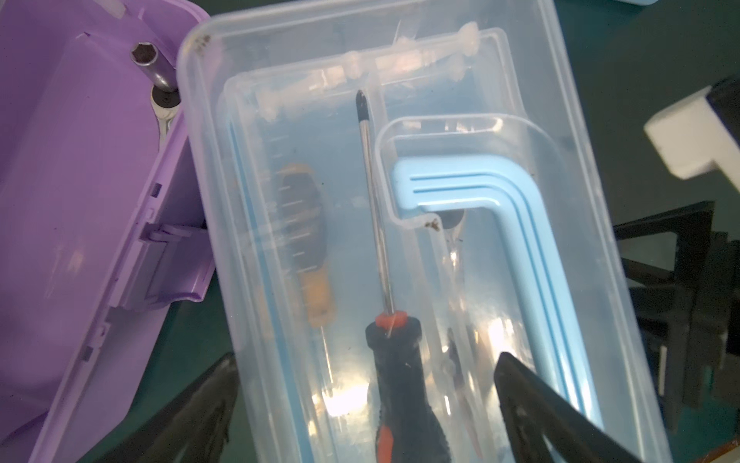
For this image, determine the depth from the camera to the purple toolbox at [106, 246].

0.192 m.

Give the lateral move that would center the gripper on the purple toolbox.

Left by 0.195 m.

